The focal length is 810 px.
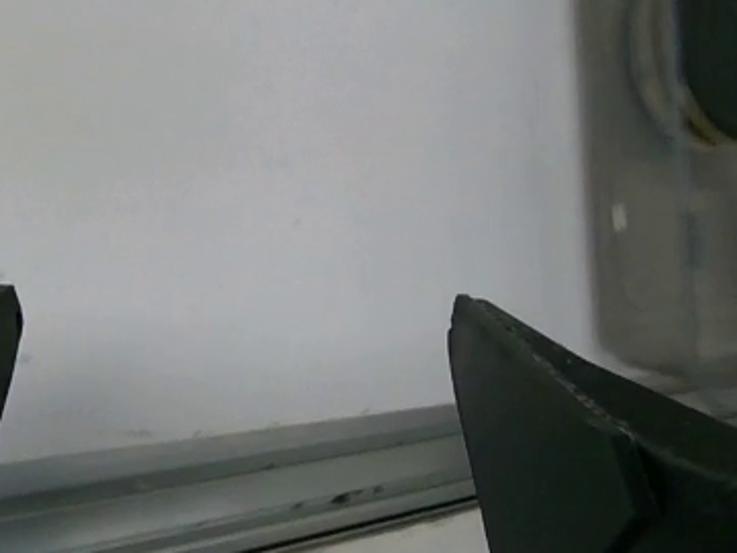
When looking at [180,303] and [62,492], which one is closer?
[62,492]

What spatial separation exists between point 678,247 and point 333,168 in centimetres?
33.2

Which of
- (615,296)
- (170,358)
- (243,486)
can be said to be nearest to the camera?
(170,358)

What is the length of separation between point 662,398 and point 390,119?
0.398m

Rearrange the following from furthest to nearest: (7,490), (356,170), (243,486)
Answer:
1. (356,170)
2. (243,486)
3. (7,490)

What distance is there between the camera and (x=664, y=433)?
3.45 inches

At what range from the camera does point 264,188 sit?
1.395ft

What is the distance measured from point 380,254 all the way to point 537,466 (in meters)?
0.369

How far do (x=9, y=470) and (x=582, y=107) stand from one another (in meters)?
0.452

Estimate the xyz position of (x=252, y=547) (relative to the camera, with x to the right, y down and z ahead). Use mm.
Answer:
(-61, 141, 423)

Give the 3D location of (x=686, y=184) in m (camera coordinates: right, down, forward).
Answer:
(0.251, -0.074, 0.669)

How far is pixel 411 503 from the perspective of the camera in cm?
48.9

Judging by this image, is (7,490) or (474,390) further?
(7,490)

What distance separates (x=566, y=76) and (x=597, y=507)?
53.6 cm

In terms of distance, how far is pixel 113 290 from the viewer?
37.1cm

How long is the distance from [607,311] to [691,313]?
79 millimetres

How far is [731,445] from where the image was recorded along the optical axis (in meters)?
0.085

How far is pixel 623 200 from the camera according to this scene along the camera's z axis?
2.030 feet

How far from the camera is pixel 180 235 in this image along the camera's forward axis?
39.3cm

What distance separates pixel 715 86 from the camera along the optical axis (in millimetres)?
611

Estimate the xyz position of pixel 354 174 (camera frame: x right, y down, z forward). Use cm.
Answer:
(-0.9, -5.9, 46.4)

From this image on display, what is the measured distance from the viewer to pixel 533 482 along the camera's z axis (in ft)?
0.354

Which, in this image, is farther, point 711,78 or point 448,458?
point 711,78
